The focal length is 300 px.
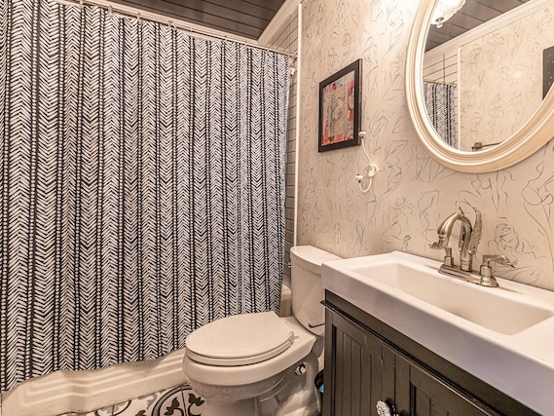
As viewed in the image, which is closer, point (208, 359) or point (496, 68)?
point (496, 68)

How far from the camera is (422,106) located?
1.01 metres

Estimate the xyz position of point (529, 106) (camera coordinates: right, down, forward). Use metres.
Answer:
(0.65, -0.26, 0.75)

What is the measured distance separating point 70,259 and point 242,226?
818 millimetres

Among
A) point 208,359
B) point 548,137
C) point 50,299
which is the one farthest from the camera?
point 50,299

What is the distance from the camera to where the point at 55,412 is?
1431 millimetres

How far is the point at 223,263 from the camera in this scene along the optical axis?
5.45 ft

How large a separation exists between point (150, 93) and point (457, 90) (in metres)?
1.35

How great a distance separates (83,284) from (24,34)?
1106mm

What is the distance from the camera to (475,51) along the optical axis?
90 cm

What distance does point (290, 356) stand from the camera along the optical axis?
122cm

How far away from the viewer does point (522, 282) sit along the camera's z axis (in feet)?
2.50

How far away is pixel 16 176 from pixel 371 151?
1505 mm

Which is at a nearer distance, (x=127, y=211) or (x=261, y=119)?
(x=127, y=211)

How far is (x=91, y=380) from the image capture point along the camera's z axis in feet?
4.83

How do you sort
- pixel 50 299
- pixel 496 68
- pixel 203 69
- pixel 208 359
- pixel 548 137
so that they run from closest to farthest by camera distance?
1. pixel 548 137
2. pixel 496 68
3. pixel 208 359
4. pixel 50 299
5. pixel 203 69

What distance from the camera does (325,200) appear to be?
1.60m

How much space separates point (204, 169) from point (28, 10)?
96cm

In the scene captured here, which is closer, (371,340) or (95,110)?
(371,340)

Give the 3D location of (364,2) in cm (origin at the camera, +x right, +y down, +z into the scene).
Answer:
(39, -91, 131)

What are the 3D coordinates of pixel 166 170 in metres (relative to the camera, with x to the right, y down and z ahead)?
(-0.56, -0.19, 1.53)

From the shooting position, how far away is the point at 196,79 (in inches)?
62.6

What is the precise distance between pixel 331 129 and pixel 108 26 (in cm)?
116
